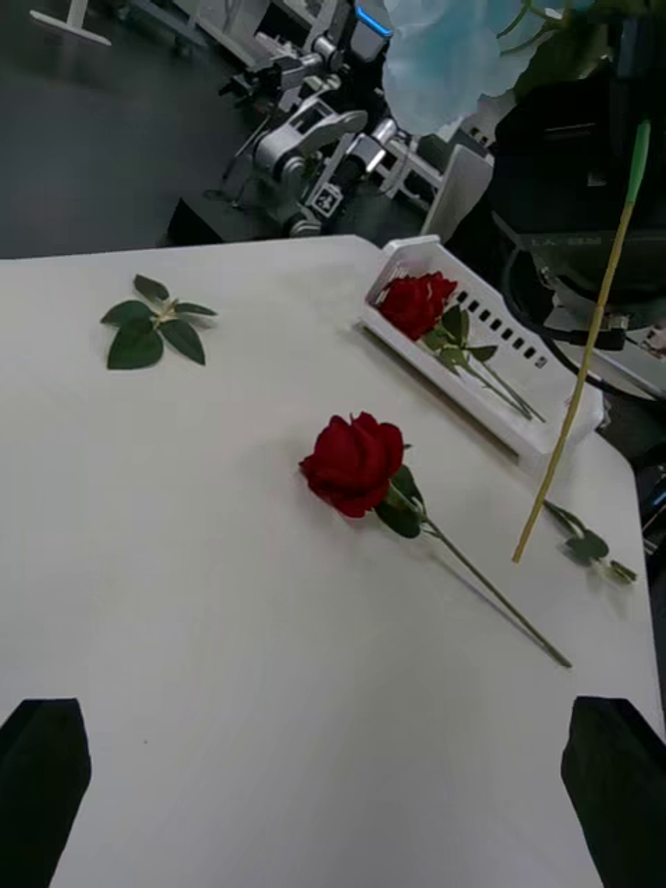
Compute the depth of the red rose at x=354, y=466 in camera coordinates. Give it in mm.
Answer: 448 millimetres
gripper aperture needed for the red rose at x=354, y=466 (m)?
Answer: 0.069 metres
